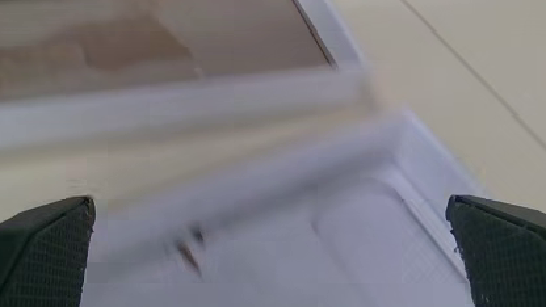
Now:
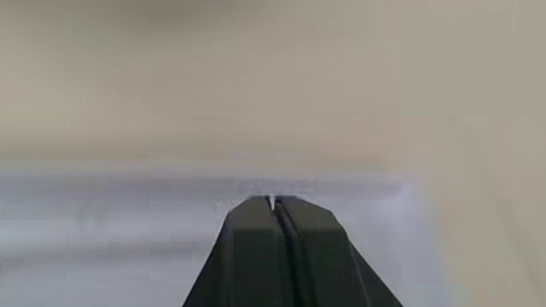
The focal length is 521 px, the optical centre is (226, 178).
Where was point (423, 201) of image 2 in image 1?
out of view
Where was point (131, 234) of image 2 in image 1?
out of view
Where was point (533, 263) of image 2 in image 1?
out of view
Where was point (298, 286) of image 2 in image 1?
on the gripper
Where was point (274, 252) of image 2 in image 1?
on the gripper
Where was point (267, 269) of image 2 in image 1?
on the gripper
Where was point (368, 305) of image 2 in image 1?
on the gripper
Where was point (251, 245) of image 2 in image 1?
on the gripper
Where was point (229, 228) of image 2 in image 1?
on the gripper
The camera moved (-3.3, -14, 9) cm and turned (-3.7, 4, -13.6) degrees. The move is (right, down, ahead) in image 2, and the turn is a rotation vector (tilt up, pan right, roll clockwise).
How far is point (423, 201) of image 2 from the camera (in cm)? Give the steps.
Same point in image 1: out of view, so can't triangulate
Depth ~ 18.9 cm
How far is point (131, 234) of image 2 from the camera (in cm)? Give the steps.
Same point in image 1: out of view, so can't triangulate
Depth ~ 14.6 cm
